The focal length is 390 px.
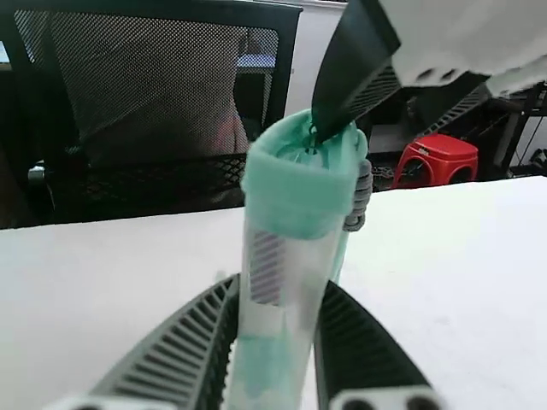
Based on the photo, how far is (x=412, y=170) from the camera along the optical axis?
6.252 ft

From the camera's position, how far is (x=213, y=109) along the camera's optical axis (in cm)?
72.5

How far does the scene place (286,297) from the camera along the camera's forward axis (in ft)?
0.357

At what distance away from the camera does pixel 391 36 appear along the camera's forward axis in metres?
0.111

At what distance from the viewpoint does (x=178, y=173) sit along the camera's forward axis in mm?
743

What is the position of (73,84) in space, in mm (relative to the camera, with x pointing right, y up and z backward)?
(-334, 204, -648)

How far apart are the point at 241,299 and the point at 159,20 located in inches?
23.27

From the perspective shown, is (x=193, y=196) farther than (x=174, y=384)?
Yes

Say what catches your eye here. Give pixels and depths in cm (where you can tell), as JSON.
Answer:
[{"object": "pouch", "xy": [295, 213]}, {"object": "desk", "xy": [479, 274], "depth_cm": 40.4}]

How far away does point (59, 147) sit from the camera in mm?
693

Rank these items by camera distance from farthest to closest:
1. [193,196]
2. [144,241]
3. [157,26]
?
[193,196]
[157,26]
[144,241]

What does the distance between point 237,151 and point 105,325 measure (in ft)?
1.731

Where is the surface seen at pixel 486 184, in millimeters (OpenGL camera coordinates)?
(340, 35, -618)

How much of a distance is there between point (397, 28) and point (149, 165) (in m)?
0.666

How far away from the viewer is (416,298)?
1.194 ft

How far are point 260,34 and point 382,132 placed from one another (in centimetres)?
185.9

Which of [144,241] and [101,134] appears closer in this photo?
[144,241]

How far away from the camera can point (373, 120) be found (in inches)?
86.81
